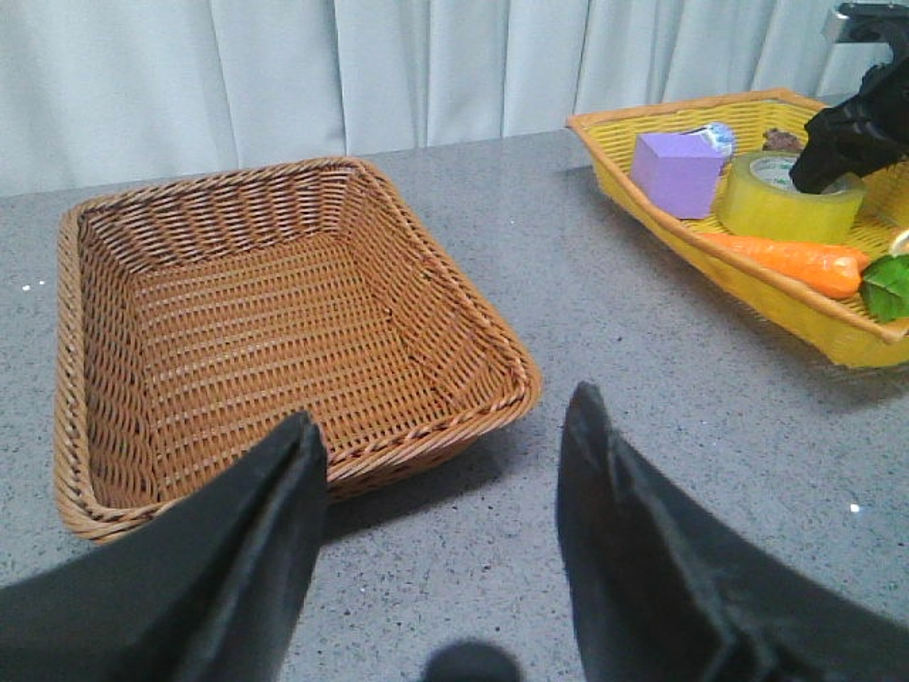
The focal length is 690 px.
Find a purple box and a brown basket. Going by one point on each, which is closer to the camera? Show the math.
Purple box: at (678, 174), depth: about 61.3 cm
Brown basket: at (284, 327), depth: about 50.2 cm
Comparison: 50.2 < 61.3
Closer to the camera: brown basket
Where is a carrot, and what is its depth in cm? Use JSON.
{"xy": [780, 257], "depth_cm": 53.4}
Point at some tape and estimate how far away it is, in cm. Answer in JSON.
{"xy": [790, 201], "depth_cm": 57.5}
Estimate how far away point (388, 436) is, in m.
0.340
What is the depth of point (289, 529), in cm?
9.6
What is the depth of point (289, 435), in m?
0.105
